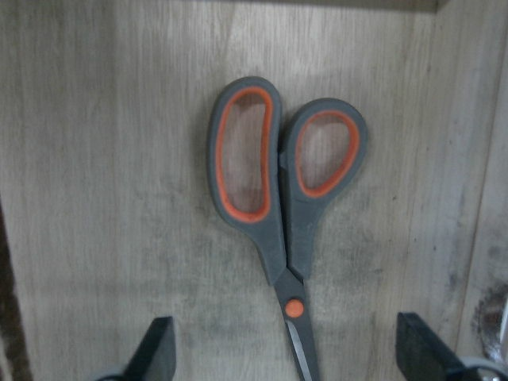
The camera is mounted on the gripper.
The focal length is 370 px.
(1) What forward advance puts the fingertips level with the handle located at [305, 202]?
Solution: about 2.7 cm
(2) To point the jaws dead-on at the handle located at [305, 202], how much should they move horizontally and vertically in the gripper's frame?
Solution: right: 1.3 cm, up: 5.0 cm
